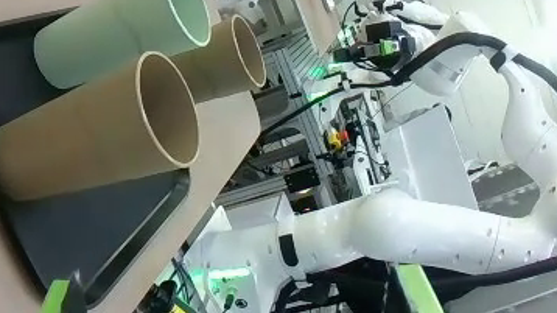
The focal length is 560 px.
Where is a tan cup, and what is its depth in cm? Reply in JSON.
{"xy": [123, 126], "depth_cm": 36.5}
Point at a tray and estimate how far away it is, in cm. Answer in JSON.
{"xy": [92, 231], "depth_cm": 52.0}
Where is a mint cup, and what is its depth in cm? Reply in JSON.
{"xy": [154, 13], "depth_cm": 46.5}
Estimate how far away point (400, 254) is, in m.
0.849
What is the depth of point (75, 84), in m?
0.537
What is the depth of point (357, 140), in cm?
276.0
